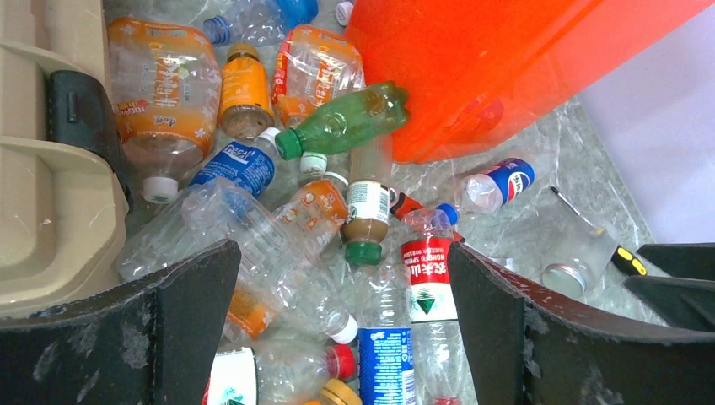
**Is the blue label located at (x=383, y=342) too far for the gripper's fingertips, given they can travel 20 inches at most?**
no

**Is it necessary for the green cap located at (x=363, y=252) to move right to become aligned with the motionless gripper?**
no

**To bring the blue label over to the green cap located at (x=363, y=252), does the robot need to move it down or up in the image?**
up

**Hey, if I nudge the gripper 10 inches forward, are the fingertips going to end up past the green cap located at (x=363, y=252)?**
yes

